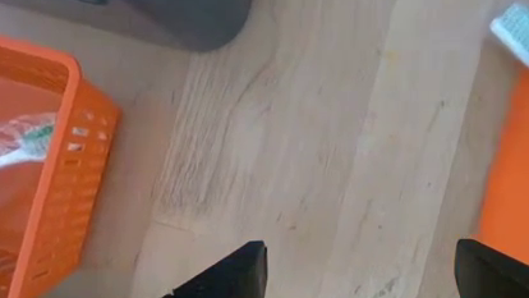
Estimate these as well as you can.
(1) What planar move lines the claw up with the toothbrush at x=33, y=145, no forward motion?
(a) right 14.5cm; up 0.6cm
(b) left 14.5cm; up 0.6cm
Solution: (b) left 14.5cm; up 0.6cm
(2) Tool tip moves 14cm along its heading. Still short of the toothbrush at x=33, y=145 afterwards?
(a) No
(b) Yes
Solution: (a) No
